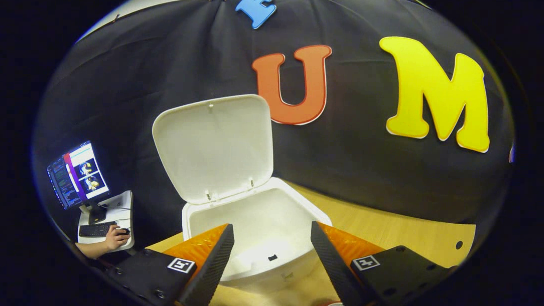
Q1. depth from camera for the point at x=171, y=141
[A] 91.0 centimetres [B] 43.2 centimetres [C] 191.8 centimetres [D] 20.5 centimetres
A1. D

Q2. the point at x=366, y=96 or the point at x=179, y=149 nearer to camera
[A] the point at x=366, y=96 [B] the point at x=179, y=149
A2. B

Q3. Looking at this photo, what's the depth of the point at x=298, y=83?
[A] 13.8 centimetres [B] 25.9 centimetres [C] 48.8 centimetres
A3. C

